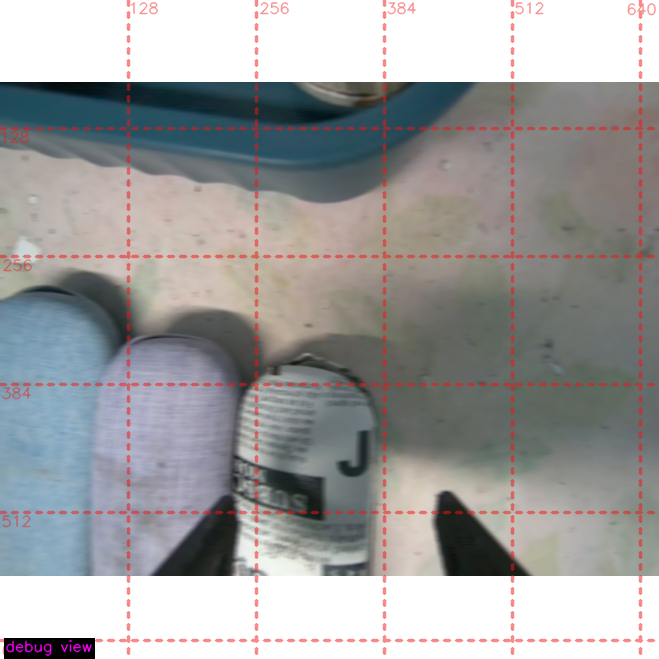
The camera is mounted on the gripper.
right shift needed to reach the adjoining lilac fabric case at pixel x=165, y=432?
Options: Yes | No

No

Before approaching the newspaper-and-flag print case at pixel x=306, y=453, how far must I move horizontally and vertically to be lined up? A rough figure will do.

left: 8 mm, up: 6 mm

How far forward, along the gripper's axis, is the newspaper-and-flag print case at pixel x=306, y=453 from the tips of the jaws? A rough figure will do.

14 mm

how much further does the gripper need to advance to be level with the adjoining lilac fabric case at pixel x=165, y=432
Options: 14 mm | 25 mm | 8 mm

25 mm

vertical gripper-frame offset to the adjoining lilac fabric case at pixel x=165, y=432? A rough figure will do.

up: 5 mm

